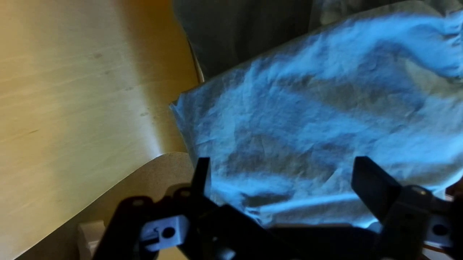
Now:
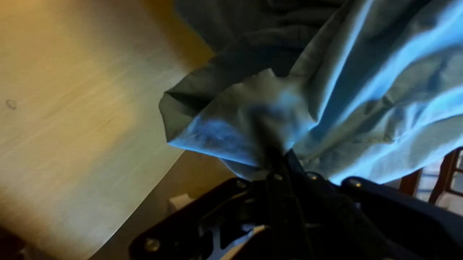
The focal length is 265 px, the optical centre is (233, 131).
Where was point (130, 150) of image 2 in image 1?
[50, 170]
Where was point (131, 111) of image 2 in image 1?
[68, 125]
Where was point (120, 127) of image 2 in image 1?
[47, 141]
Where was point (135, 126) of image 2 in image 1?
[66, 143]
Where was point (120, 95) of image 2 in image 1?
[59, 104]
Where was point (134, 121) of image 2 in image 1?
[67, 138]
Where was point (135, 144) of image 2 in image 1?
[59, 165]
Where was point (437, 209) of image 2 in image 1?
on the gripper
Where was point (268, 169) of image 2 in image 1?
on the gripper
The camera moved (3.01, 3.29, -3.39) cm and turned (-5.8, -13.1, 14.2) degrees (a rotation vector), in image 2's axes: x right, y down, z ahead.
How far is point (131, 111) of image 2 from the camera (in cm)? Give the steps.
In image 1: (68, 125)
Lens distortion: small
Corrected for the turn = (68, 125) rotated by (5.8, 13.1, -14.2) degrees = (142, 130)
Parallax in y = 130 - 111 = 19 px
Pixels from centre = 130 - 131 = -1 px
Depth = (focal length * move down - pixels from centre * move ahead) / parallax = (265 * 3.29 - (-1) * (-3.39)) / 19 = (871.85 - 3.39) / 19 = 868.46 / 19 = 45.7 cm
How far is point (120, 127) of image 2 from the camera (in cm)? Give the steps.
In image 1: (47, 141)
Lens distortion: small
Corrected for the turn = (47, 141) rotated by (5.8, 13.1, -14.2) degrees = (130, 148)
Parallax in y = 148 - 127 = 21 px
Pixels from centre = 148 - 131 = 17 px
Depth = (focal length * move down - pixels from centre * move ahead) / parallax = (265 * 3.29 - 17 * (-3.39)) / 21 = (871.85 - (-57.63)) / 21 = 929.48 / 21 = 44.3 cm
